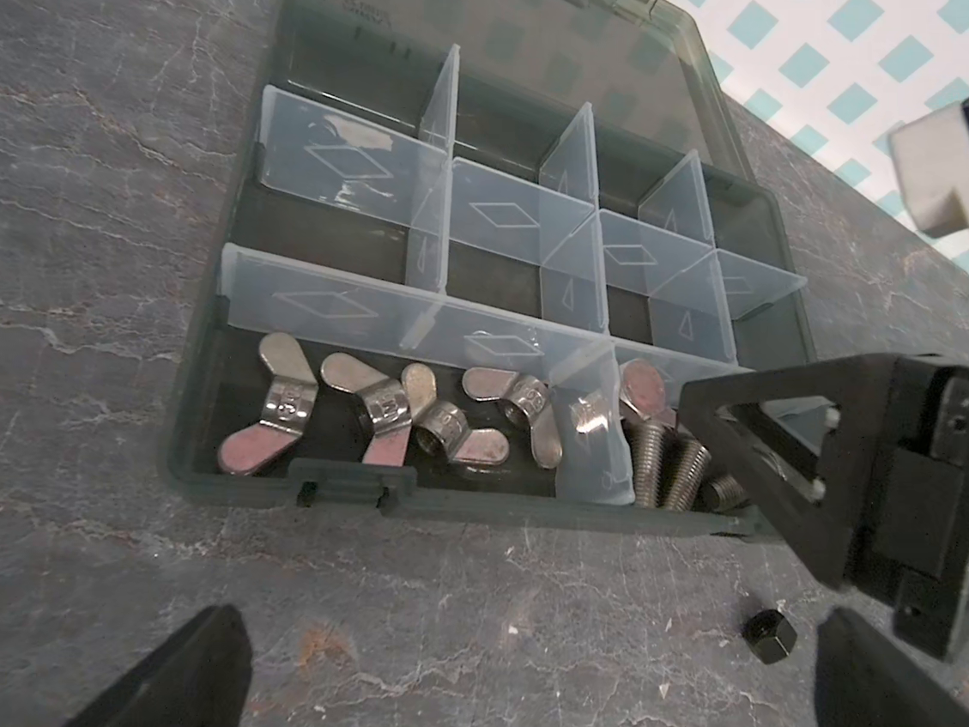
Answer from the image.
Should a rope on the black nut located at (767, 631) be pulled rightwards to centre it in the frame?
no
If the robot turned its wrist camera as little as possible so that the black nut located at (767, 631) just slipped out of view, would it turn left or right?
left
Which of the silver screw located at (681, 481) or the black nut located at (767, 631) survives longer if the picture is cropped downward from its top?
the black nut
